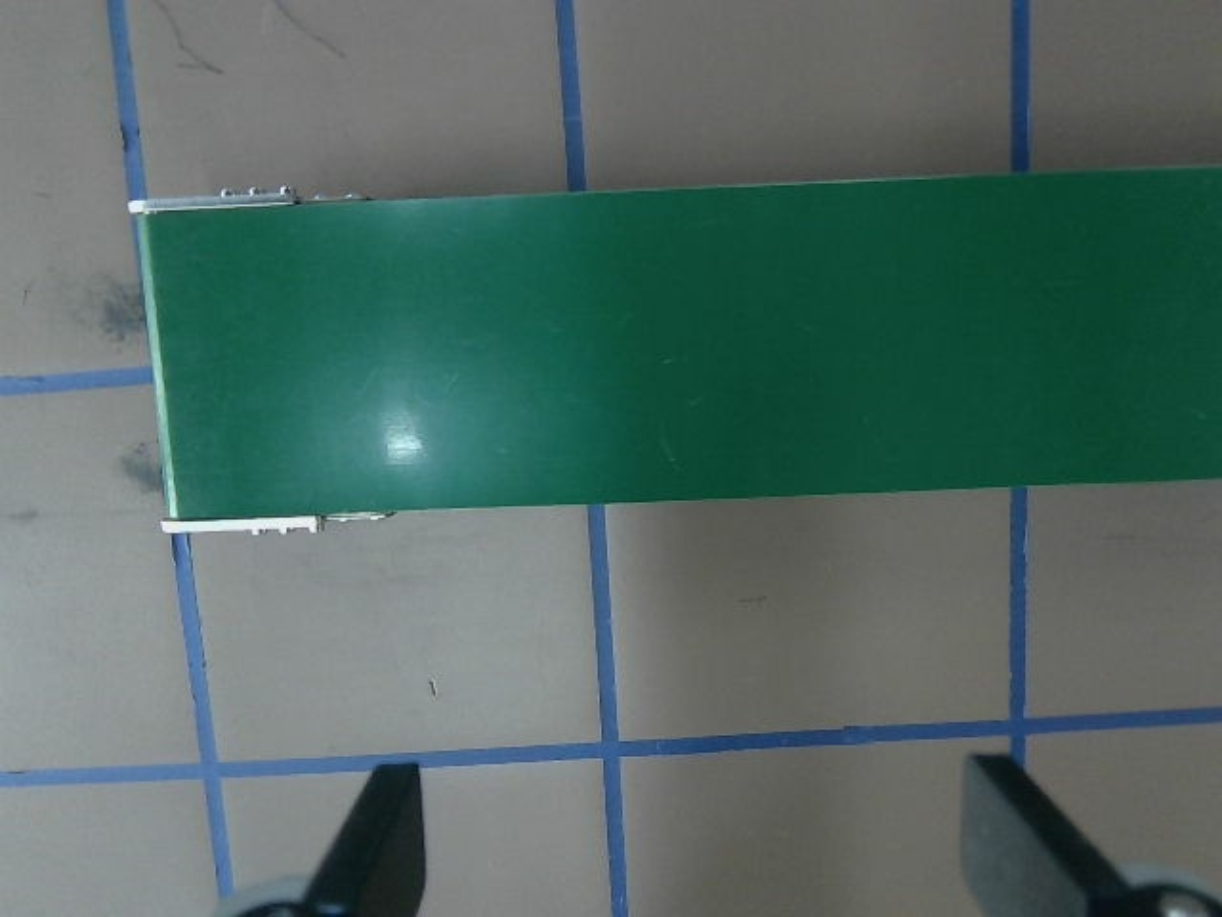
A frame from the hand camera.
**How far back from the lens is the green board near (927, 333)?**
approx. 42 cm

